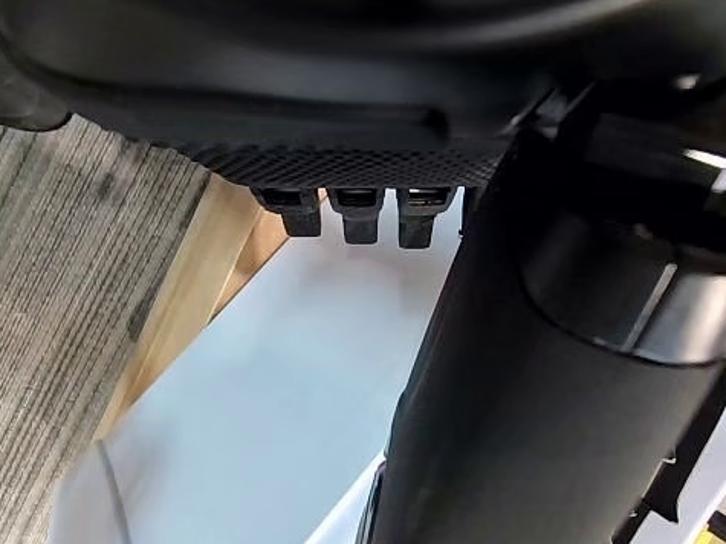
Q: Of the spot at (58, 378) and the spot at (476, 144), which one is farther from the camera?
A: The spot at (58, 378).
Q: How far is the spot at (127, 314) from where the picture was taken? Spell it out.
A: Five hundred fifty-two millimetres.
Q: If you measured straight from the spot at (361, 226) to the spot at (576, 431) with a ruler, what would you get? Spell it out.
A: One hundred twenty-eight millimetres.
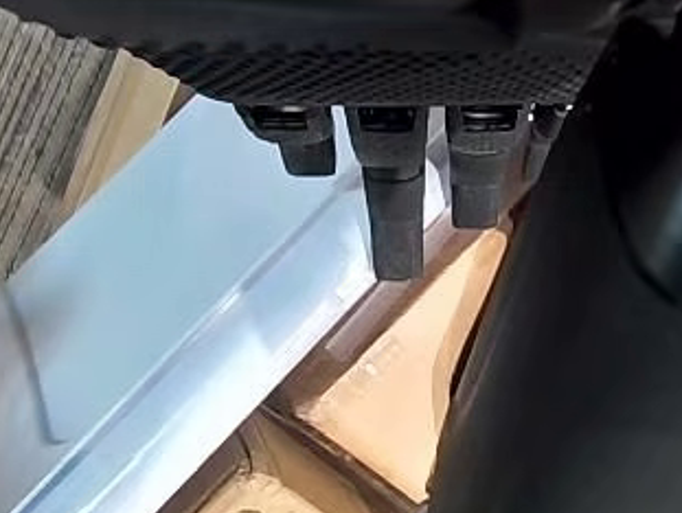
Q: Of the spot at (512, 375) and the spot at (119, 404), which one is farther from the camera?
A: The spot at (119, 404).
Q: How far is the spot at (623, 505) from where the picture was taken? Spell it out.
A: Sixty-one millimetres.
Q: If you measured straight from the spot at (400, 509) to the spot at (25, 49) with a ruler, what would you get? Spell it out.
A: Four hundred fifty-nine millimetres.
